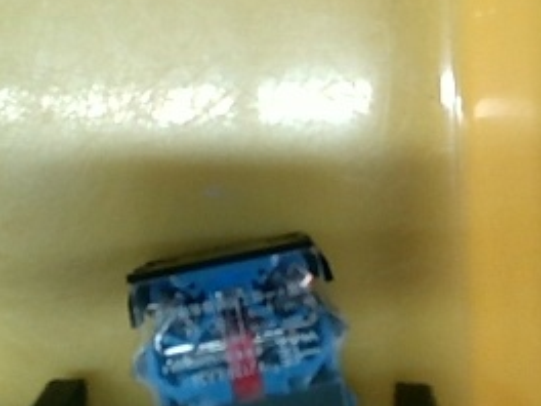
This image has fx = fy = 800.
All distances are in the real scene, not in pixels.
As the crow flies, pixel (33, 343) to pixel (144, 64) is 61mm.
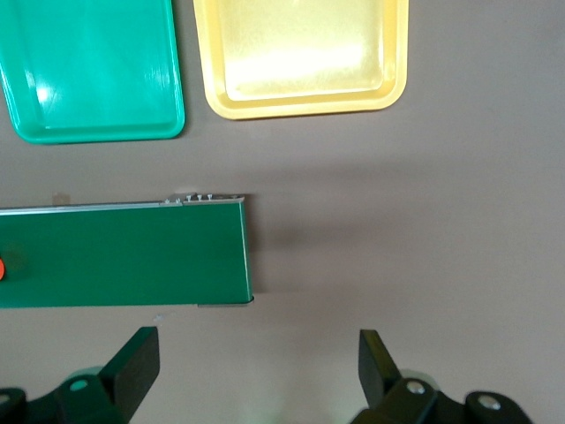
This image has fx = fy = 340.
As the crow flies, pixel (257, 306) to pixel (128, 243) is 229mm.
